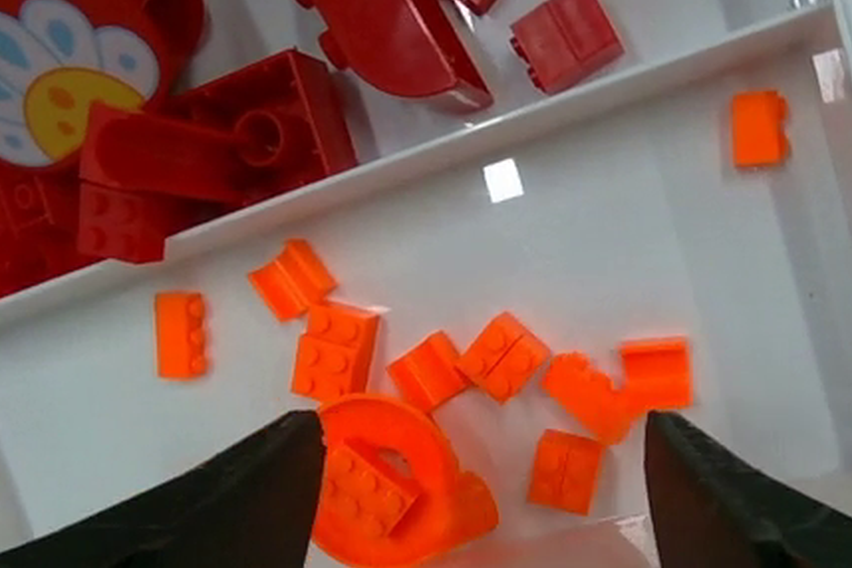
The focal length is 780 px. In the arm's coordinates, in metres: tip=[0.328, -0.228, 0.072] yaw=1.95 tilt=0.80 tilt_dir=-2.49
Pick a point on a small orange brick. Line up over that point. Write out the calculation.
Small orange brick: pixel (563, 481)
Going straight down, the gripper lands at: (535, 386)
Offset right in the image ≈ 0.008 m
Offset up in the image ≈ -0.024 m
Image right, in the arm's axes = (cos(yaw), sin(yaw)) = (cos(1.95), sin(1.95)) = (-0.370, 0.929)
Image up, in the arm's axes = (-sin(yaw), cos(yaw)) = (-0.929, -0.370)
Move = offset right * image right + offset up * image up = 0.008 * (-0.370, 0.929) + (-0.024) * (-0.929, -0.370) = (0.019, 0.016) m
Goal = tip + move = (0.328, -0.228) + (0.019, 0.016) = (0.347, -0.212) m
Length of the move = sqrt(0.019^2 + 0.016^2) = 0.025 m
Lined up before the move (within 0.02 m)? 0.025 >= 0.02, so no
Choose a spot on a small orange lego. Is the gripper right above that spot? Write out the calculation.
Small orange lego: pixel (177, 308)
Going straight down, the gripper lands at: (535, 386)
Offset right in the image ≈ -0.100 m
Offset up in the image ≈ 0.018 m
Image right, in the arm's axes = (cos(yaw), sin(yaw)) = (cos(1.95), sin(1.95)) = (-0.370, 0.929)
Image up, in the arm's axes = (-sin(yaw), cos(yaw)) = (-0.929, -0.370)
Move = offset right * image right + offset up * image up = -0.100 * (-0.370, 0.929) + 0.018 * (-0.929, -0.370) = (0.020, -0.100) m
Goal = tip + move = (0.328, -0.228) + (0.020, -0.100) = (0.348, -0.328) m
Length of the move = sqrt(0.020^2 + (-0.100)^2) = 0.102 m
Lined up (within 0.02 m)? 0.102 >= 0.02, so no
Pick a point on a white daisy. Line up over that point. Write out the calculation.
White daisy: pixel (36, 70)
Going straight down, the gripper lands at: (535, 386)
Offset right in the image ≈ -0.105 m
Offset up in the image ≈ 0.075 m
Image right, in the arm's axes = (cos(yaw), sin(yaw)) = (cos(1.95), sin(1.95)) = (-0.370, 0.929)
Image up, in the arm's axes = (-sin(yaw), cos(yaw)) = (-0.929, -0.370)
Move = offset right * image right + offset up * image up = -0.105 * (-0.370, 0.929) + 0.075 * (-0.929, -0.370) = (-0.031, -0.125) m
Goal = tip + move = (0.328, -0.228) + (-0.031, -0.125) = (0.297, -0.353) m
Length of the move = sqrt((-0.031)^2 + (-0.125)^2) = 0.129 m
Lined up before the move (within 0.02 m)? 0.129 >= 0.02, so no
